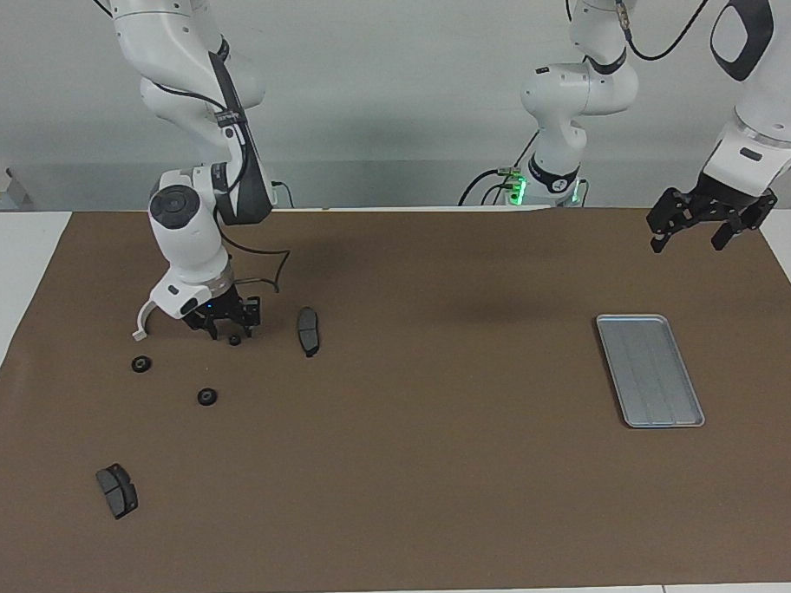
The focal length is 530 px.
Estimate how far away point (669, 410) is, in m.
0.952
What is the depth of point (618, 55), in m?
1.056
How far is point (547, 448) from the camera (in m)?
0.912
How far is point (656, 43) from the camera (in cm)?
160.7
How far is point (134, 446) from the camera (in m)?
0.899
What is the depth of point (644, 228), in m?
1.217
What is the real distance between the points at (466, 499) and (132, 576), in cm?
51.4
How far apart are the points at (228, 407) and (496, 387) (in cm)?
48.5
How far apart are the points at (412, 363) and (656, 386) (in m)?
0.449
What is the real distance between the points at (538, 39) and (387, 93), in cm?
47.6
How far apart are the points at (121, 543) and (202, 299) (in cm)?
38.9
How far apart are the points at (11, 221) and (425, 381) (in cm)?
100.5
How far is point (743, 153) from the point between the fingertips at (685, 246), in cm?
20.7
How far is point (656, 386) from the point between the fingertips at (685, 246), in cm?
32.3
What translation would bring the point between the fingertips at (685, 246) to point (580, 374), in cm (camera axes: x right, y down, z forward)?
-6.8, 20.9, 23.8
